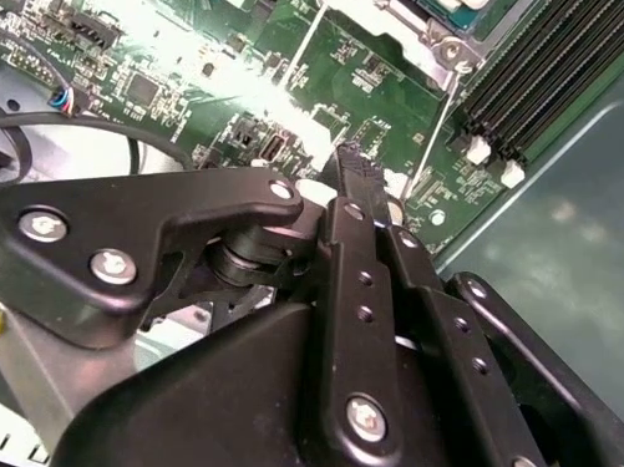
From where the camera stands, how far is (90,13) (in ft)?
0.622

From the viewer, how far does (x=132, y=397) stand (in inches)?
2.32

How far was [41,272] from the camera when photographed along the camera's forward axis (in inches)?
2.54

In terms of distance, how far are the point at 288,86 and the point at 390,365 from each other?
6.15 inches

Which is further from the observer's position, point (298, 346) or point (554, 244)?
point (554, 244)

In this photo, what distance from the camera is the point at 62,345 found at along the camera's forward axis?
0.068 m

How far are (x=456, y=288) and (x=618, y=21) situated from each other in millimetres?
146

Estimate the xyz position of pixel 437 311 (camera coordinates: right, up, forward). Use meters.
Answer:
(0.024, -0.015, 0.095)

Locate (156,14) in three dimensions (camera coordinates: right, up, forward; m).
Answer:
(-0.061, 0.086, 0.190)

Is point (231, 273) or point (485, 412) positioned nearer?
point (485, 412)

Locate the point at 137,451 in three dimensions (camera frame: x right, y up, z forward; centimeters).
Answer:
(-1.9, -2.3, 5.3)

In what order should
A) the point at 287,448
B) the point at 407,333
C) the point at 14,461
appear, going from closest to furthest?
the point at 287,448 < the point at 407,333 < the point at 14,461

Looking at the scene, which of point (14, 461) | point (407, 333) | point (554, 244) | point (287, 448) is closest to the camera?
point (287, 448)

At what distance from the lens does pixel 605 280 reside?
0.549 ft

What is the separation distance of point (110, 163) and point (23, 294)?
19.1 centimetres

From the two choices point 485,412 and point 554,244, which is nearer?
point 485,412

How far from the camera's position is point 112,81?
205mm

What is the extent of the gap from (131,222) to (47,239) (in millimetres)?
15

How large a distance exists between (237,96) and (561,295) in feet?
0.491

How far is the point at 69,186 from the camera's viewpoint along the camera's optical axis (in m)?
0.080

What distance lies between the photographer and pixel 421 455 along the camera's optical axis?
72mm

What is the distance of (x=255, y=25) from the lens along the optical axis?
192 mm

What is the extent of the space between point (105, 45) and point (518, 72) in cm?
16.9
